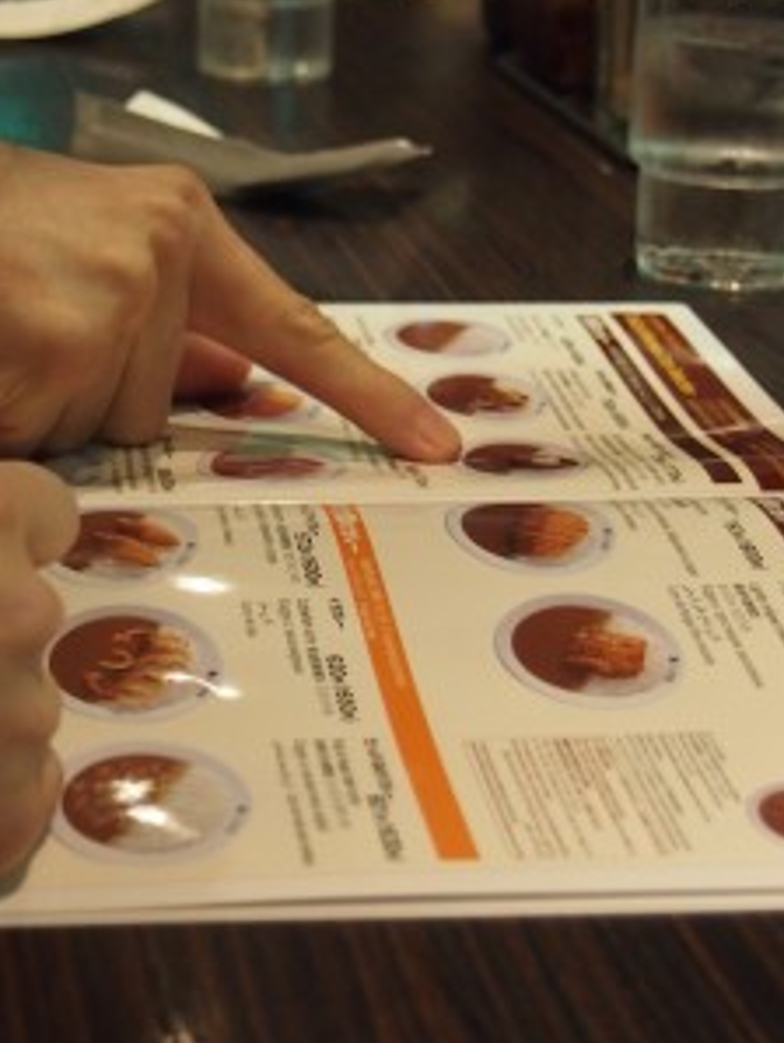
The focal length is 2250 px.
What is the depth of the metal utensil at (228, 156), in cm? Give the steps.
Endpoints: (74, 106), (427, 156)
Physical size ≈ 18.1 cm
Size in pixels = √((427 - 74)² + (156 - 106)²) = 357 px
Distance from the camera = focal length × physical size / size in pixels = 2250 × 18.1 / 357 = 114.1 cm
